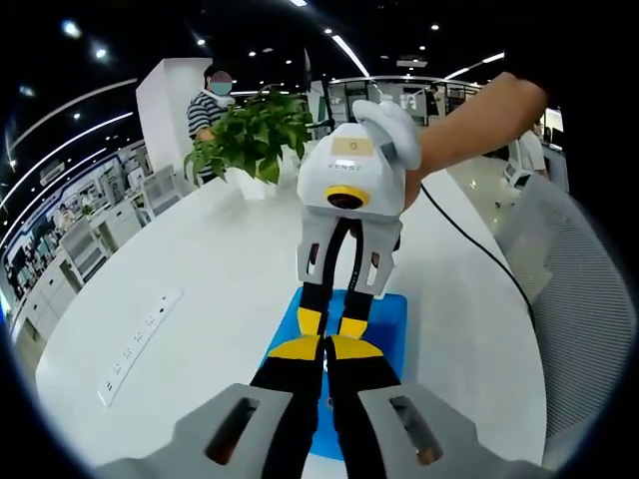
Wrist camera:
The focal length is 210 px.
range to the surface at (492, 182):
2462 millimeters
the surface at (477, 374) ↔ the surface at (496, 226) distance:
2169 millimeters
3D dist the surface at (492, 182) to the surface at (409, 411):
3732 millimeters
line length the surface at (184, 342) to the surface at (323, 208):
280 millimeters
